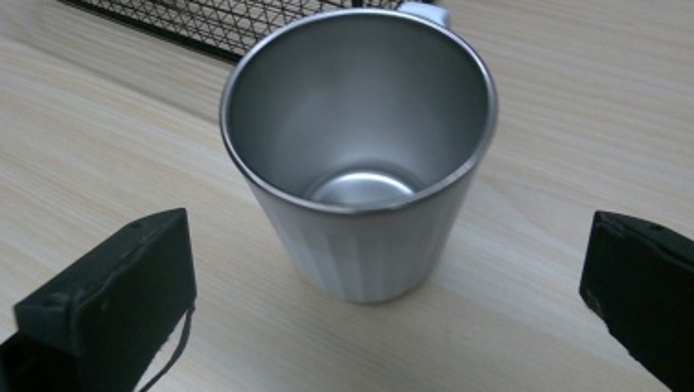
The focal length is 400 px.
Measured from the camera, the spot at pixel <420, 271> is 17.8cm away.
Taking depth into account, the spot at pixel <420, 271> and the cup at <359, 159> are 6.7cm apart.
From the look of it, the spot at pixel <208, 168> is 24.2cm from the camera.
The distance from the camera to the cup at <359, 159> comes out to 21.0cm.
